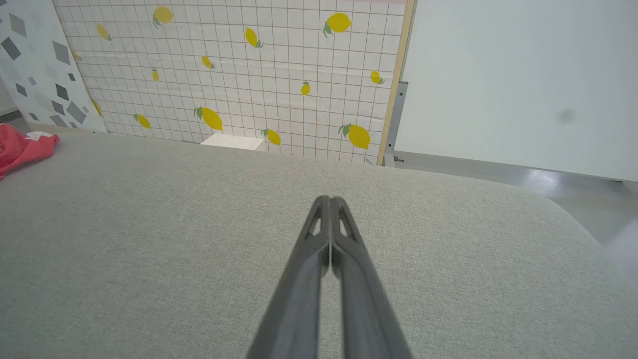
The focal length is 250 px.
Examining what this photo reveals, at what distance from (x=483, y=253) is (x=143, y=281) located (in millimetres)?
359

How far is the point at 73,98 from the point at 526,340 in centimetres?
160.8

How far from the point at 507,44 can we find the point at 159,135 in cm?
138.5

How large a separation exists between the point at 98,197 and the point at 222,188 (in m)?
0.160

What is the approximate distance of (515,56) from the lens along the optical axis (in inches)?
32.99

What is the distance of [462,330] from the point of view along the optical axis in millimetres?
213

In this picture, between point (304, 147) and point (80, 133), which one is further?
point (304, 147)

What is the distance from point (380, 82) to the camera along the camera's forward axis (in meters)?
0.803

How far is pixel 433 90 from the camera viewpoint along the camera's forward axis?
949 millimetres

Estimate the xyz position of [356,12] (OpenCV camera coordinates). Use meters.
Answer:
(0.109, -0.479, 0.716)

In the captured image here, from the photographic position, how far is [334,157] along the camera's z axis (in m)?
0.964

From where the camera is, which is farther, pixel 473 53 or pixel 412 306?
pixel 473 53

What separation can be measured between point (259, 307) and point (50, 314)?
182 millimetres

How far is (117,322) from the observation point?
206mm

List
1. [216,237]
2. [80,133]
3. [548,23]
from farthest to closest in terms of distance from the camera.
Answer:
[548,23], [80,133], [216,237]

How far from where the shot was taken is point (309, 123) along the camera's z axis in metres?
0.928

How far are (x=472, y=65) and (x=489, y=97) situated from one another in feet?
0.465

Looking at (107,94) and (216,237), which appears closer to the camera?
(216,237)

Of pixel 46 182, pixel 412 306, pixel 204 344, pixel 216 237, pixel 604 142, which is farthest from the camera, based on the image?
pixel 604 142

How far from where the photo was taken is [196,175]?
0.384 m

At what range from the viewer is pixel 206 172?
39.3cm

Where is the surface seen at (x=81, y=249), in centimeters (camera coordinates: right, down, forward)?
(-25.2, 7.5, 26.1)

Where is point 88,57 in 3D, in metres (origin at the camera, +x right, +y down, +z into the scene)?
(-0.901, -0.477, 0.951)
